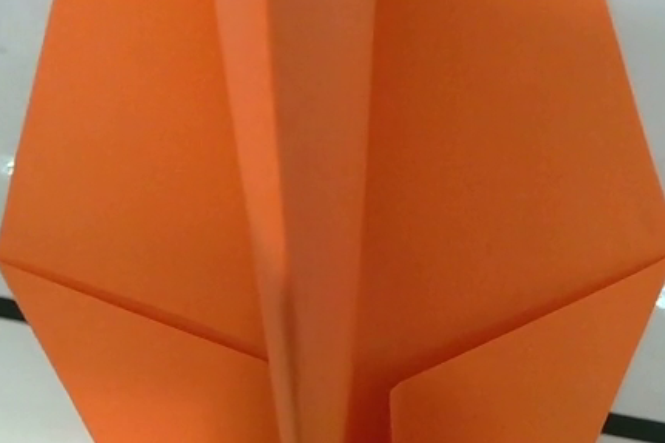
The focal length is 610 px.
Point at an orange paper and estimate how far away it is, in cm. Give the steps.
Pixel: (222, 192)
Opposite edges: (13, 288), (658, 288)
Span in the image = 658 - 13 = 645 px
Real span ≈ 10.1 cm
Depth = focal length · real span / span in the image = 610 · 10.1 / 645 = 9.6 cm
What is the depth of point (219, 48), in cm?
9.2
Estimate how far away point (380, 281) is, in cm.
9.3
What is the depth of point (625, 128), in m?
0.090
